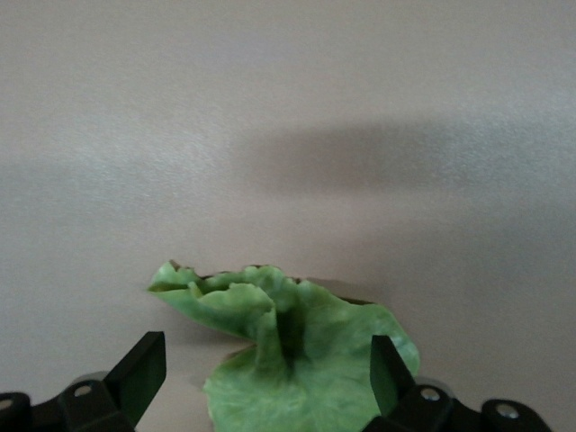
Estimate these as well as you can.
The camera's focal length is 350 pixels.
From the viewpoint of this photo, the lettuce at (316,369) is 17.4 cm away.
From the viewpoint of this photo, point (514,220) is 17.0 cm away.
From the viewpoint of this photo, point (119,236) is 17.4 cm away.
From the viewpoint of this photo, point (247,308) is 16.2 cm away.
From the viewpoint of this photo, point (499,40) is 15.7 cm away.
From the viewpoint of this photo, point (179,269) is 17.5 cm away.
